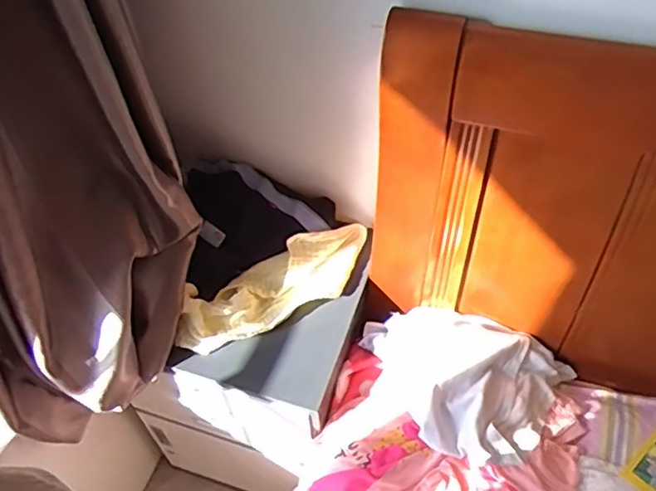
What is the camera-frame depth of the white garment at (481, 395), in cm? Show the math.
Edge pixels: (363, 334), (543, 423)
Actual size across the line of sight ≈ 32.7 cm
Apparent size = √((543 - 363)² + (423 - 334)²) = 201 px
Focal length ≈ 590 px
Depth = focal length · actual size / apparent size = 590 · 32.7 / 201 = 96.0 cm
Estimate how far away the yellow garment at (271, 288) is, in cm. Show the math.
Edge pixels: (177, 326), (366, 240)
Actual size across the line of sight ≈ 36.2 cm
Apparent size = √((366 - 177)² + (326 - 240)²) = 208 px
Depth = focal length · actual size / apparent size = 590 · 36.2 / 208 = 102.7 cm
